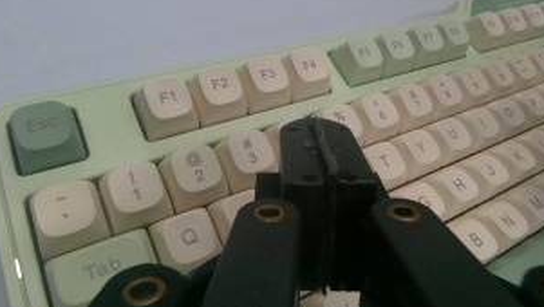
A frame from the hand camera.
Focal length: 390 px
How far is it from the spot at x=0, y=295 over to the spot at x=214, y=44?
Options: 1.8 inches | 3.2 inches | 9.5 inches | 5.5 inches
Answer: 5.5 inches
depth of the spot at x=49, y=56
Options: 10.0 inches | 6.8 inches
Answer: 6.8 inches
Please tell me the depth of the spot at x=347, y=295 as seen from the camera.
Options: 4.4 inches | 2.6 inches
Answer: 4.4 inches
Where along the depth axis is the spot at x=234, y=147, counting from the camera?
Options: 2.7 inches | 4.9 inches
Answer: 4.9 inches
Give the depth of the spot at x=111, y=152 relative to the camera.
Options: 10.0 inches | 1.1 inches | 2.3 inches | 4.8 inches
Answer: 4.8 inches
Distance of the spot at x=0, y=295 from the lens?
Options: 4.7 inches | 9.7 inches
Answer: 4.7 inches
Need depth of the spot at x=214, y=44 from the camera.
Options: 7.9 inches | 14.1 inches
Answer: 7.9 inches
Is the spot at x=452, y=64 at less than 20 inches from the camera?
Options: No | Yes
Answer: Yes
